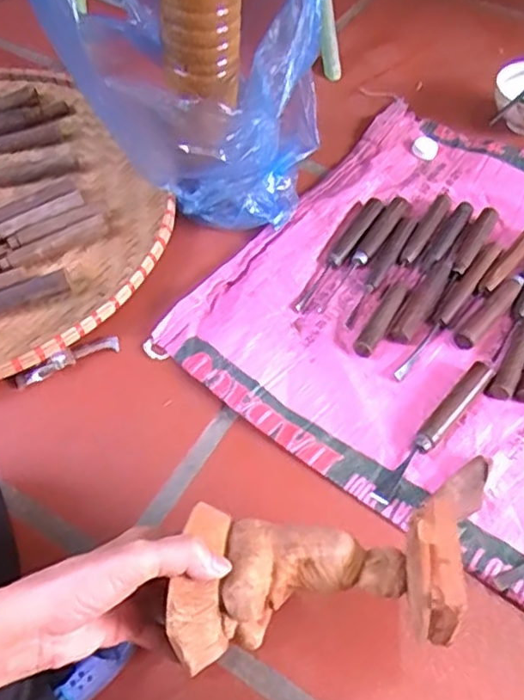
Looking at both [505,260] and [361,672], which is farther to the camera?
[505,260]

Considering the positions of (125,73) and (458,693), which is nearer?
(458,693)

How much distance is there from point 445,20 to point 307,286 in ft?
2.127

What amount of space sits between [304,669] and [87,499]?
0.705ft

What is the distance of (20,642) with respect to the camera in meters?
0.365

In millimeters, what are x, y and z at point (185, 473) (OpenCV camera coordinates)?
(-66, 106, 572)

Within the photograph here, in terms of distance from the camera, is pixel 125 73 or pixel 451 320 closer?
pixel 451 320

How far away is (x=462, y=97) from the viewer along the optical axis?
92.4cm

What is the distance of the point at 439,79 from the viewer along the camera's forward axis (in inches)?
37.60

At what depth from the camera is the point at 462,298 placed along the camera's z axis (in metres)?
0.683

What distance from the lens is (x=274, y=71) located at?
0.686 meters

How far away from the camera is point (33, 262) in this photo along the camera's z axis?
0.682 meters

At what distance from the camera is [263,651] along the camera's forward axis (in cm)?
49.5

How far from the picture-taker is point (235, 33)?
0.686m

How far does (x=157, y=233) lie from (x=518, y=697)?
1.698ft

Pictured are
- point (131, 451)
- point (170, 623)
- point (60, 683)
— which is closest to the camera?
point (170, 623)

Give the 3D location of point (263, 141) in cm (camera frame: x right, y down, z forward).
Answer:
(0.1, -21.8, 67.8)

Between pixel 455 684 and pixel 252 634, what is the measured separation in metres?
0.163

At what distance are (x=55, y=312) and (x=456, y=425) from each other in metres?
0.403

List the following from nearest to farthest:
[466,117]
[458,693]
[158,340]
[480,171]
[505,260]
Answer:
[458,693] → [158,340] → [505,260] → [480,171] → [466,117]

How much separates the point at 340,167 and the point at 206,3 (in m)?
0.258

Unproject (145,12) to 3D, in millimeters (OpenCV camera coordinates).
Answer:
(-118, -342, 646)

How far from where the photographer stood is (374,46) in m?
0.994
